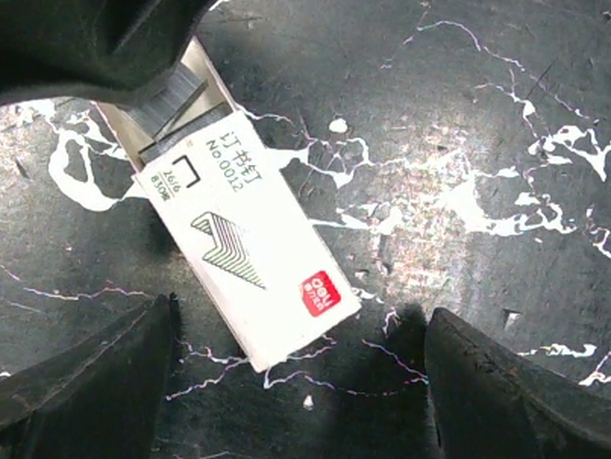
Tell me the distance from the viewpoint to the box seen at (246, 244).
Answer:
About 0.134m.
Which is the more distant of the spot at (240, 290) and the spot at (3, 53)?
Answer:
The spot at (240, 290) is further.
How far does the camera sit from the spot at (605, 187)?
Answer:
Its depth is about 0.161m.
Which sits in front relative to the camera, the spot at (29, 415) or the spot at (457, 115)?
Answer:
Closer: the spot at (29, 415)
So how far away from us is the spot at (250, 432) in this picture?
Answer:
About 0.151m.
